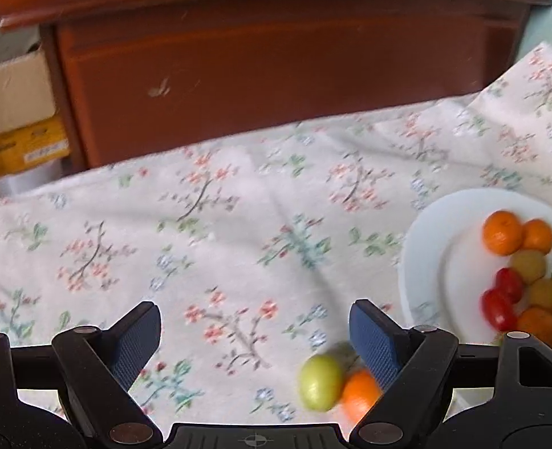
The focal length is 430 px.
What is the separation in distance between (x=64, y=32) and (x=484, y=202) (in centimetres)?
32.5

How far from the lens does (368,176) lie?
324mm

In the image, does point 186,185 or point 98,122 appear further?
point 186,185

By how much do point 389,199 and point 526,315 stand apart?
136 mm

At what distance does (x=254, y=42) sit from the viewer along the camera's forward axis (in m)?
0.28

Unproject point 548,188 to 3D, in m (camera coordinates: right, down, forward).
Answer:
(0.254, -0.030, 0.337)

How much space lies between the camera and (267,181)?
1.034 ft

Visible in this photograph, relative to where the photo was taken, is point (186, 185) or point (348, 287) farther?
point (186, 185)

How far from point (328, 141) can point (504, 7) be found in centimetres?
23.0

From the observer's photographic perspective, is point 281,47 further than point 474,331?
Yes

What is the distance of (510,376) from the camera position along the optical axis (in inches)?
2.88

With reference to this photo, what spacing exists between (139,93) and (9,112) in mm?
185

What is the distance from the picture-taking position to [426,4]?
301 mm

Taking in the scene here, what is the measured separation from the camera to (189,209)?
0.30 meters

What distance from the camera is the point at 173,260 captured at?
0.27 metres

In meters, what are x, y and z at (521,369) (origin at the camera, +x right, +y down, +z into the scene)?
(0.056, 0.033, 0.082)

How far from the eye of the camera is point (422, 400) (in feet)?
0.23
